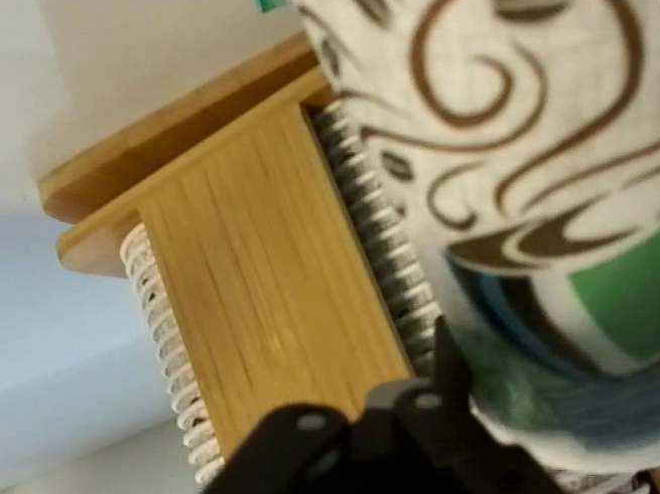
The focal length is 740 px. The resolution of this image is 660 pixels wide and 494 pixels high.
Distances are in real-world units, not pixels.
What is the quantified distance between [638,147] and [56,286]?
48.2 centimetres

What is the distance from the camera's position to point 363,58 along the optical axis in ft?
0.280

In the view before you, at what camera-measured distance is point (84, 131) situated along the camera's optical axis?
0.364m

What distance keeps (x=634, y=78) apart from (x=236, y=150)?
0.258 metres

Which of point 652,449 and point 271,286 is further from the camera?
point 271,286

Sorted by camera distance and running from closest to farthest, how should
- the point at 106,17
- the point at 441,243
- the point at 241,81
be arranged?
the point at 441,243 → the point at 106,17 → the point at 241,81

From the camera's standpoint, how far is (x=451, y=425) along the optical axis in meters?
0.113

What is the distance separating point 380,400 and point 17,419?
72.6 cm

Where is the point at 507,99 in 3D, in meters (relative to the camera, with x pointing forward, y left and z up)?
(0.080, -0.020, 0.016)

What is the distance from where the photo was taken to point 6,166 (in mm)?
370

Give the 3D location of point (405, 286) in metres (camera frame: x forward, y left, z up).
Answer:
(0.287, -0.030, -0.015)

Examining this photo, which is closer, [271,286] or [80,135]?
[271,286]

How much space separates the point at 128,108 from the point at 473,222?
0.289 meters

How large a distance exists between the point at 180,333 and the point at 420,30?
0.859ft

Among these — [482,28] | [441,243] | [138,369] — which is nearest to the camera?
[482,28]

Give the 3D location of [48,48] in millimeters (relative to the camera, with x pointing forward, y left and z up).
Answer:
(306, 104, 75)

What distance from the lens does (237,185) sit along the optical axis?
321 millimetres

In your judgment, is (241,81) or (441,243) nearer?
(441,243)

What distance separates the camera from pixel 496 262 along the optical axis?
0.326 feet

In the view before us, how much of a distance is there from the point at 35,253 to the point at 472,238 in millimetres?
406

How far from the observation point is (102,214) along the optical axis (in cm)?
35.5

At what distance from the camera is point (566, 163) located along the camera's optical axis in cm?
8.5

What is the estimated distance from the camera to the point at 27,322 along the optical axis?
0.555 meters
